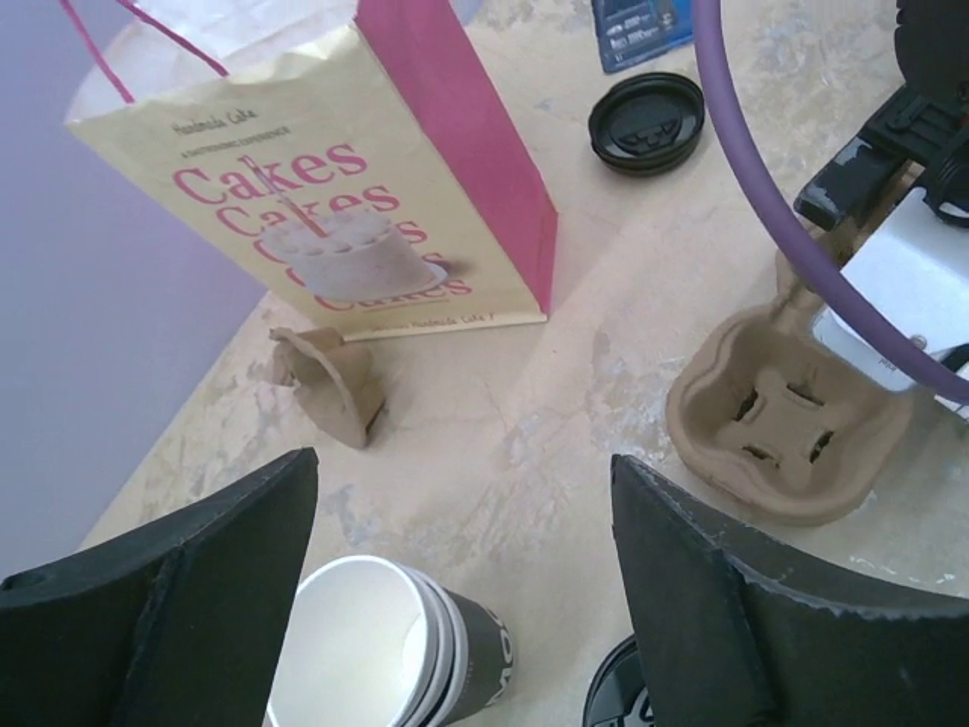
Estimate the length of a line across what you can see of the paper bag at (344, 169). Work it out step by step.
Physical span ≈ 28.0 cm
Edge pixels: (120, 169), (536, 169)
Span in the image = 536 − 120 = 416 px
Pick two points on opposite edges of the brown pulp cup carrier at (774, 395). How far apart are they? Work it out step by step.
Physical span ≈ 10.6 cm
Edge pixels: (708, 340), (875, 481)
Span in the image = √((875 − 708)² + (481 − 340)²) = 219 px
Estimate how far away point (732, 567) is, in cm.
7.9
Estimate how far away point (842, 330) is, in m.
0.207
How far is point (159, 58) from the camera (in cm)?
32.2
